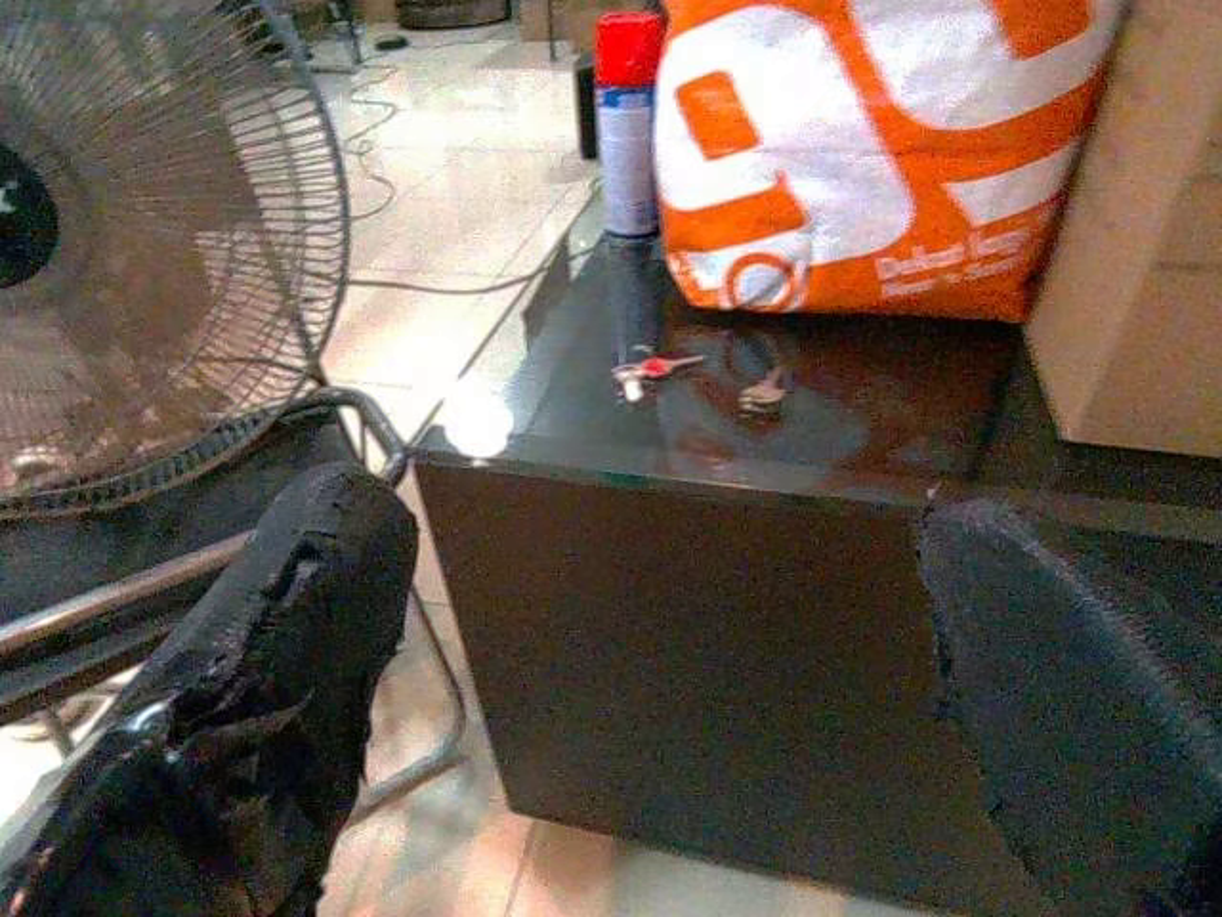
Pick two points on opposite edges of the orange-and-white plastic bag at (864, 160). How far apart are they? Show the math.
True size ≈ 30.7 cm
Edge pixels: (657, 160), (1074, 160)
Size in the image = 1074 - 657 = 417 px
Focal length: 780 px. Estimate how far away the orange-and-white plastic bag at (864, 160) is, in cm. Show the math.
Distance = focal length · true size / size in the image = 780 · 30.7 / 417 = 57.4 cm
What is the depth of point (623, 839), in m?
0.860
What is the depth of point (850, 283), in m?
0.612
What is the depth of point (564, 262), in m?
0.765
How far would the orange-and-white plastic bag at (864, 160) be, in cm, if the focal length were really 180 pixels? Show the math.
Distance = focal length · true size / size in the image = 180 · 30.7 / 417 = 13.3 cm
